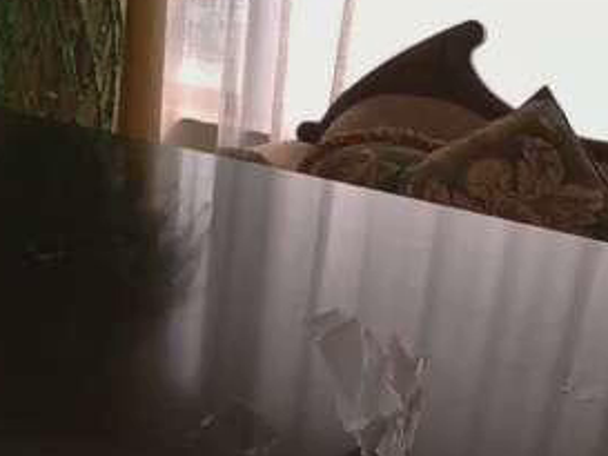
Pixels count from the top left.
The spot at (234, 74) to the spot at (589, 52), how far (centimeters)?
Estimated: 105.1cm.

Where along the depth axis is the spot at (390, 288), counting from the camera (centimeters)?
36.7cm from the camera.

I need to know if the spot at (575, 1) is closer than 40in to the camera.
no

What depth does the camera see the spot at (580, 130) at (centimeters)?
224.8cm.

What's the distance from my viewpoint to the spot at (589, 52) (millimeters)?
2211mm or so.

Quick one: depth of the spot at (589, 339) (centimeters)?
That's 33.1cm.

